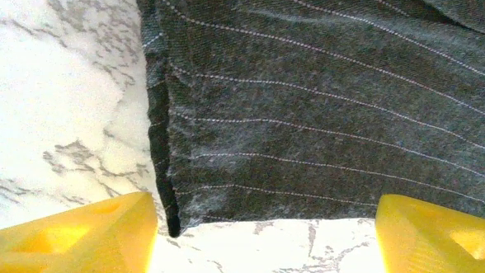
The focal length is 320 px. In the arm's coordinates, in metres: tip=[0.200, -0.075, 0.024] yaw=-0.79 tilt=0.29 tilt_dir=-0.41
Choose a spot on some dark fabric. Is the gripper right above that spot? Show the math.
Dark fabric: at (338, 61)
Going straight down, the gripper lands at: (254, 182)
Error right in the image ≈ 0.027 m
Error up in the image ≈ 0.040 m
Image right, in the arm's axes = (cos(yaw), sin(yaw)) = (cos(-0.79), sin(-0.79)) = (0.704, -0.710)
Image up, in the arm's axes = (-sin(yaw), cos(yaw)) = (0.710, 0.704)
Move = error right * image right + error up * image up = 0.027 * (0.704, -0.710) + 0.040 * (0.710, 0.704) = (0.047, 0.009) m
New position = tip + move = (0.200, -0.075) + (0.047, 0.009) = (0.247, -0.066) m
Distance to move = sqrt(0.047^2 + 0.009^2) = 0.048 m
Lined up (within 0.02 m)? 0.048 >= 0.02, so no
